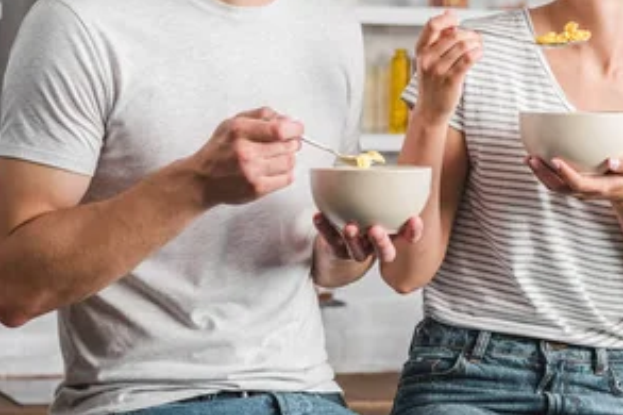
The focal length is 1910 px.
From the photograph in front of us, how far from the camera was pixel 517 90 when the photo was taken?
9.30 feet

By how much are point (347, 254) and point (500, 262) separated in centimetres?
40

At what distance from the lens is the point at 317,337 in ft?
8.50

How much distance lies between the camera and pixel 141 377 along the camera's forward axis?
2.39 meters

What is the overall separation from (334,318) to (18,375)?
0.88 meters

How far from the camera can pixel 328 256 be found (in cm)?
254

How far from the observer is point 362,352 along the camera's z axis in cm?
520

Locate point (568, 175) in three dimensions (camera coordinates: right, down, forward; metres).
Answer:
(0.34, -0.04, 2.56)

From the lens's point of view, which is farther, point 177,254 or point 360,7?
point 360,7

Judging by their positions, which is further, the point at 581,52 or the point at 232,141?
the point at 581,52

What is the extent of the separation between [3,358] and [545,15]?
235cm

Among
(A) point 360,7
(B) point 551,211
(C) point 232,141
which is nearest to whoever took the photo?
(C) point 232,141

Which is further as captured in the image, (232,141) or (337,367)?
(337,367)

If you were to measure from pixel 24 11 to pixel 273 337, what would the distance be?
88.6 inches

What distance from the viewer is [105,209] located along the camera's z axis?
2.28 meters

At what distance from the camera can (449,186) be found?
9.26ft

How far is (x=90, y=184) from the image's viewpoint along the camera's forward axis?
245 cm

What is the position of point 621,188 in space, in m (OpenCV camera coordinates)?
(0.42, -0.03, 2.60)

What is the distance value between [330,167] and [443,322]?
0.46 meters

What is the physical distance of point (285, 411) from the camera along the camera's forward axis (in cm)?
243

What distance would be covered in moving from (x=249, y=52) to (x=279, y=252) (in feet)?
0.88

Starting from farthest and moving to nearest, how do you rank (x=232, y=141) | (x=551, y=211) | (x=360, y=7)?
(x=360, y=7), (x=551, y=211), (x=232, y=141)

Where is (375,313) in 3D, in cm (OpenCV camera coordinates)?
(17, 29, 521)
